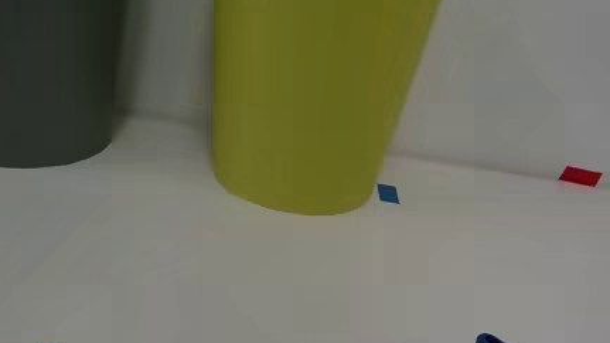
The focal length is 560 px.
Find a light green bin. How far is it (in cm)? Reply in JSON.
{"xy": [314, 58], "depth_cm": 40.4}
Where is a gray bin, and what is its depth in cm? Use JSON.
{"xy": [30, 9], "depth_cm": 41.3}
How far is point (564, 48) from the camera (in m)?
0.575
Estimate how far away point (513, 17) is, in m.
0.562
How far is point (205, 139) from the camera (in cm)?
59.3
